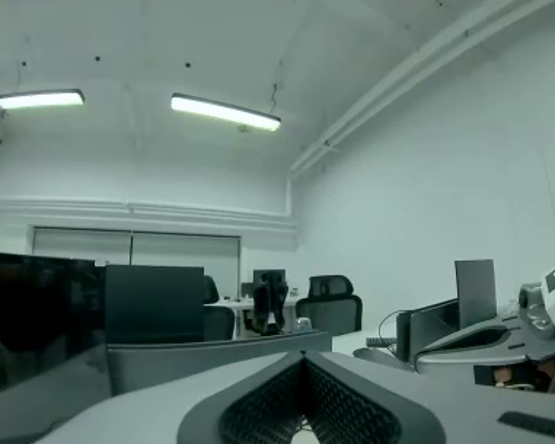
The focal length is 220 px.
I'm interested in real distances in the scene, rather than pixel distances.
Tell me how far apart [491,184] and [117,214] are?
4.232 m

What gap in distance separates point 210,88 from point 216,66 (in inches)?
13.63

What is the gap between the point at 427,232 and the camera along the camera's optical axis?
170.7cm

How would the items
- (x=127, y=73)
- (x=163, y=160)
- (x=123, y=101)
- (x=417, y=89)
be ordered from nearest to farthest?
(x=417, y=89)
(x=127, y=73)
(x=123, y=101)
(x=163, y=160)

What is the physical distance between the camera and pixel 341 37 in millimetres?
1842

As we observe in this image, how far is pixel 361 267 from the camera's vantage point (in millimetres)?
2429

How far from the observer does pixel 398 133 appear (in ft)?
6.836

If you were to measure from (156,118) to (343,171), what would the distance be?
9.092 feet

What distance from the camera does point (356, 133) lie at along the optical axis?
2.733m

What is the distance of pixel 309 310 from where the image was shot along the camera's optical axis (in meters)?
1.414

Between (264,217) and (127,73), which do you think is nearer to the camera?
(127,73)

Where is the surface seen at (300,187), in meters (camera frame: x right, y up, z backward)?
(0.412, 0.633, -3.910)

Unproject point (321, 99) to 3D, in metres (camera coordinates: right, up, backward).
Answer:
(0.558, 1.657, -2.731)

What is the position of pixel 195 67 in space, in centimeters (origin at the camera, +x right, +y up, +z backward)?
(-97.1, 180.2, -225.2)

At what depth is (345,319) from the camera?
1.438 m

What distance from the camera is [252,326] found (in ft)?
9.441

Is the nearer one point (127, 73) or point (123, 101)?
point (127, 73)

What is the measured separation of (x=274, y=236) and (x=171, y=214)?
1.786m

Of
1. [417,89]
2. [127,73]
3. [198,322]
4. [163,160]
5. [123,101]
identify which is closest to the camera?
[198,322]

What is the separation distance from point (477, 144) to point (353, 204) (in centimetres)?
155.8

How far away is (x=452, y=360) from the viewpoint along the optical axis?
0.416ft

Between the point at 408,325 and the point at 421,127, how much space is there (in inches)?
76.19

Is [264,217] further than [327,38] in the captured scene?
Yes
